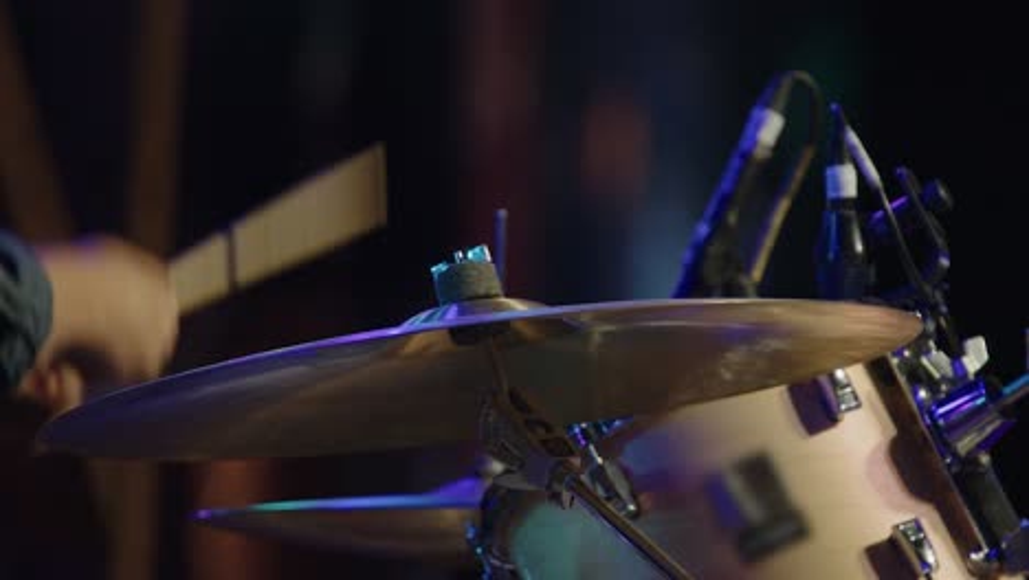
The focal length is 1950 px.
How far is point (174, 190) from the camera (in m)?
1.312
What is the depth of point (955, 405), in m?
0.997
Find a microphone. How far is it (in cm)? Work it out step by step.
Location: (726, 205)
Opposite edges: (700, 295), (781, 73)
Apparent size = sqrt((781 - 700)^2 + (295 - 73)^2) = 236 px
True size ≈ 14.0 cm
Depth = focal length * true size / apparent size = 1950 * 14.0 / 236 = 115.7 cm
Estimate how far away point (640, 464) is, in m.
0.981
